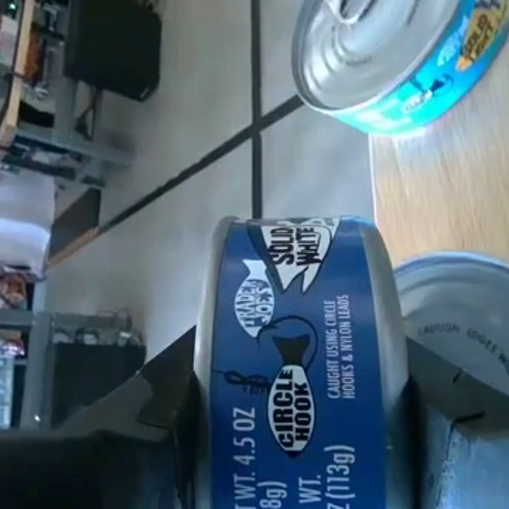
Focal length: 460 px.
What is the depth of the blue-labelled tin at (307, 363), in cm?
7.6
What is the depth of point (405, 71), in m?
0.158
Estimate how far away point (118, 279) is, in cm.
320.1
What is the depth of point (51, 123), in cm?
321.4
